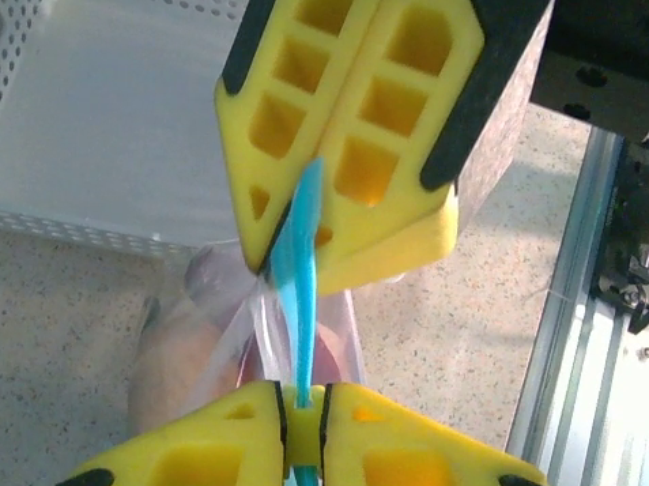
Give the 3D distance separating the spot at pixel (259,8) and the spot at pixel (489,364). 42.1 cm
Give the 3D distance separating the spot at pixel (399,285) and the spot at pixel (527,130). 23.0 cm
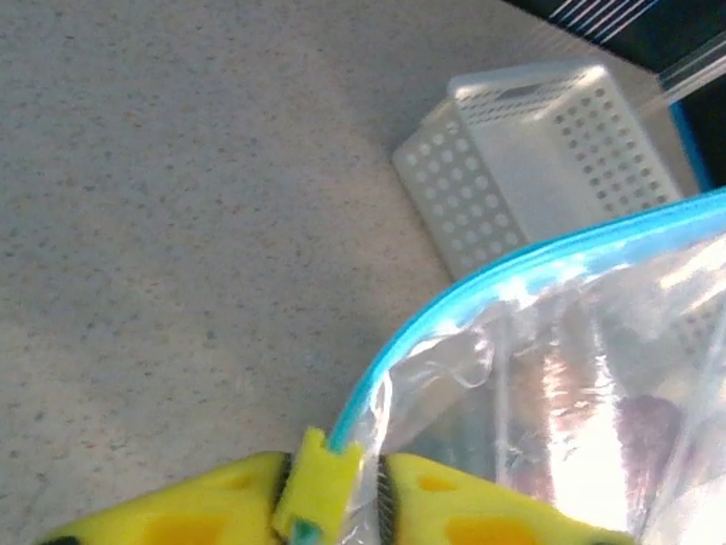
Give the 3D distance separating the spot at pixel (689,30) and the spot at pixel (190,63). 72.7 cm
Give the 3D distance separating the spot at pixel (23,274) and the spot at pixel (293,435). 16.7 cm
